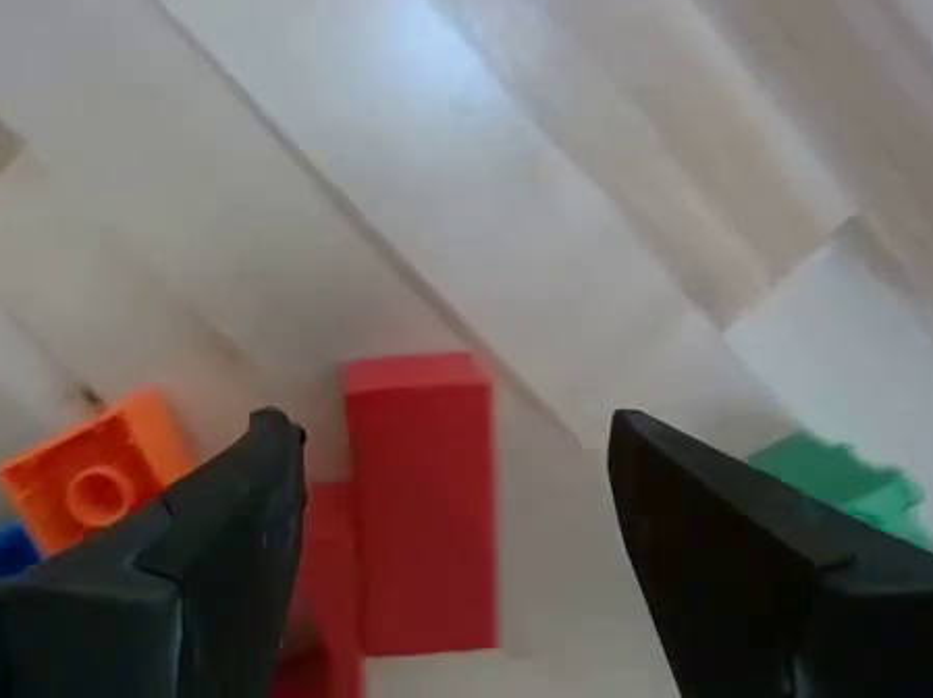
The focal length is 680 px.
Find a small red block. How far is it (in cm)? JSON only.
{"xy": [416, 395], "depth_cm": 13.3}
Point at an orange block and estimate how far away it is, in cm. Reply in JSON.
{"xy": [88, 476], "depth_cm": 14.0}
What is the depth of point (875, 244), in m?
0.163
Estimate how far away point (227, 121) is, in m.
0.151
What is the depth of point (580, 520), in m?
0.174
